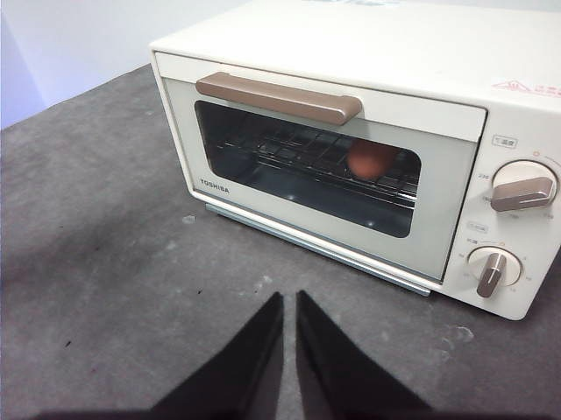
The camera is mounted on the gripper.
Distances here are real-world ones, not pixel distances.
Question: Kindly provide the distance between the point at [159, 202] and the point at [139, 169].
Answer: roughly 3.6 inches

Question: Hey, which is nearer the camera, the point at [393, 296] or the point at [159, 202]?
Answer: the point at [393, 296]

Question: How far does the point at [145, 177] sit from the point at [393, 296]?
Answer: roughly 14.5 inches

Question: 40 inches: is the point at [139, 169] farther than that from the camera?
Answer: no

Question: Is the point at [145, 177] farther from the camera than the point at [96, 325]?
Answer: yes

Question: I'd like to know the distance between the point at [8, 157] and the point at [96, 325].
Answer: roughly 15.9 inches

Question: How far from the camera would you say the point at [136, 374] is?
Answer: roughly 12.8 inches

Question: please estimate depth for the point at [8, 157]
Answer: roughly 24.1 inches

